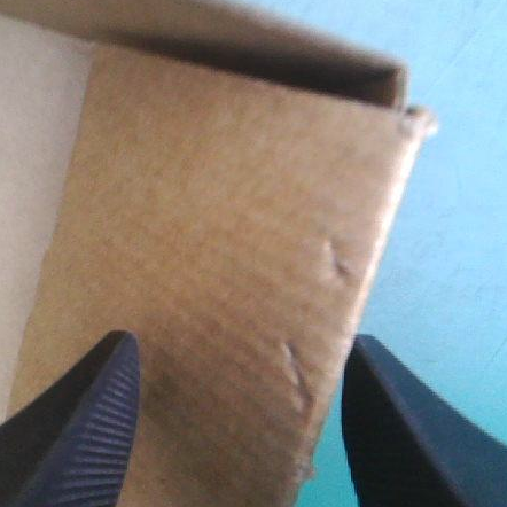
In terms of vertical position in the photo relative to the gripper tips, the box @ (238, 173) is further up.
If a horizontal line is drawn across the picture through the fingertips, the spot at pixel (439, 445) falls below it.
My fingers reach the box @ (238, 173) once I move 0 centimeters to the left, 4 centimeters up and 1 centimeter forward.
